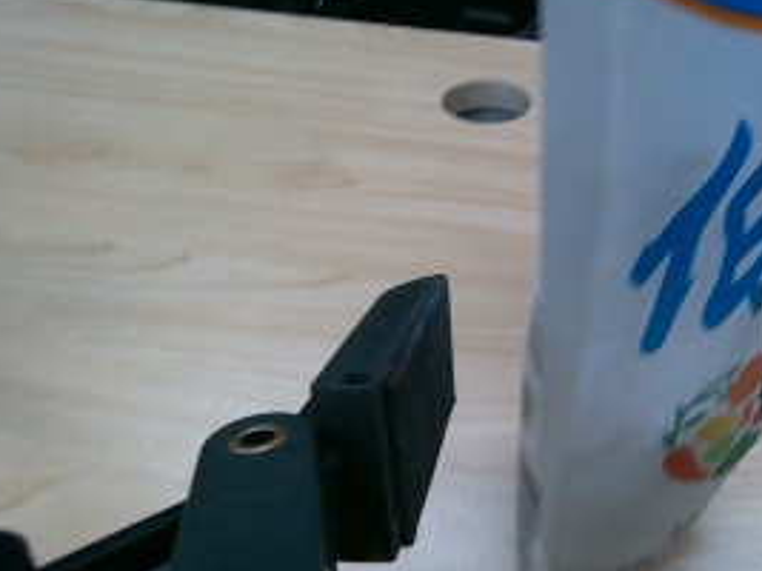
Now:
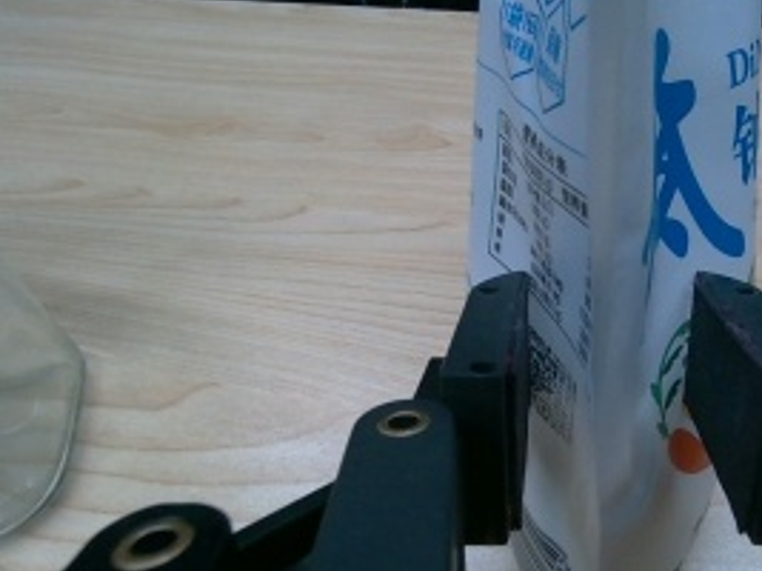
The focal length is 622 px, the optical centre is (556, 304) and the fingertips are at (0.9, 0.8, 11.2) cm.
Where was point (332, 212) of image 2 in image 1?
[218, 262]
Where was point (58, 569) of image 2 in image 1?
out of view
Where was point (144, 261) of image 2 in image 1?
out of view
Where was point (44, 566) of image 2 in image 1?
out of view
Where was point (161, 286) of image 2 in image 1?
[8, 354]
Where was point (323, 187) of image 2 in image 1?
[210, 230]
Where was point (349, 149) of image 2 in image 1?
[241, 185]
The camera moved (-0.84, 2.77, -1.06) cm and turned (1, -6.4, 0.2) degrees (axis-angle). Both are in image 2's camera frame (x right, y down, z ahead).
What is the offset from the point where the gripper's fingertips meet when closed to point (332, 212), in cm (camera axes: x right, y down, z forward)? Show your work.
Match in image 1: (218, 262)
Lens distortion: small
With the camera's turn undone = (218, 262) rotated by (-1, 6.4, -0.2) degrees = (303, 276)
Shift in y = 276 - 212 = 64 px
Pixels from centre = 276 - 304 = -28 px
Depth = (focal length * move down - pixels from centre * move ahead) / shift = (622 * 2.77 - (-28) * (-1.06)) / 64 = (1722.94 - 29.68) / 64 = 1693.26 / 64 = 26.5 cm
Right of the camera = (x - centre x) * depth / focal length = (332 - 556) * 26.5 / 622 = -9.5 cm
Down from the camera = (y - centre y) * depth / focal length = (212 - 304) * 26.5 / 622 = -3.9 cm
From the fingertips = (right, down, depth) - fingertips = (-9.5, -3.9, 26.5) - (0.9, 0.8, 11.2) = (-10.4, -4.7, 15.3) cm
Between the fingers? no
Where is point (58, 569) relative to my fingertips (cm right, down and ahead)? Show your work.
Match in image 1: out of view, so can't triangulate
Estimated depth ≈ 15.9 cm
Right of the camera ≈ -12.9 cm
Down from the camera ≈ 6.9 cm
From the fingertips = (right, down, depth) - fingertips = (-12.9, 6.9, 15.9) - (0.9, 0.8, 11.2) = (-13.8, 6.1, 4.7) cm
Between the fingers? no
